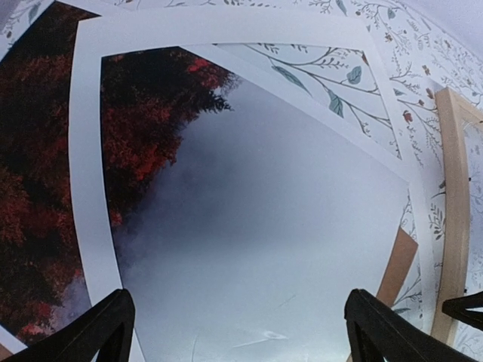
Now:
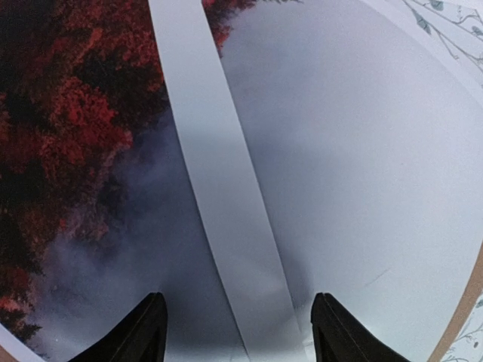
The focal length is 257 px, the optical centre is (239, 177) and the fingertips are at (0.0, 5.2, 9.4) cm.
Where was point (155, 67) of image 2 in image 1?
[132, 169]
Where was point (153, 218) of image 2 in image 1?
[138, 268]
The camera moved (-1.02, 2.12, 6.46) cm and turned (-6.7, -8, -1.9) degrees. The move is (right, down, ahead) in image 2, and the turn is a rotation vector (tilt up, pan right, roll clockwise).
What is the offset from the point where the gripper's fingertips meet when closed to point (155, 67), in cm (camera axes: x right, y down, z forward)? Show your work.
In image 1: (132, 169)
Lens distortion: too large to triangulate
Depth ≈ 10.0 cm
Right of the camera ≈ -3.6 cm
Down from the camera ≈ -4.7 cm
From the fingertips = (right, down, depth) - fingertips = (-3.6, -4.7, 10.0) - (0.0, 5.2, 9.4) = (-3.6, -9.9, 0.6) cm
If I closed now, would that point be between the fingertips? no
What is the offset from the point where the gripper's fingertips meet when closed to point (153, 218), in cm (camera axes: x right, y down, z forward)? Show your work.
In image 1: (138, 268)
Lens distortion: too large to triangulate
Depth ≈ 9.6 cm
Right of the camera = (x - centre x) · depth / focal length = (153 - 239) · 9.6 / 257 = -3.2 cm
Down from the camera = (y - centre y) · depth / focal length = (218 - 177) · 9.6 / 257 = 1.5 cm
From the fingertips = (right, down, depth) - fingertips = (-3.2, 1.5, 9.6) - (0.0, 5.2, 9.4) = (-3.2, -3.7, 0.2) cm
If I closed now, would that point be between the fingertips? no
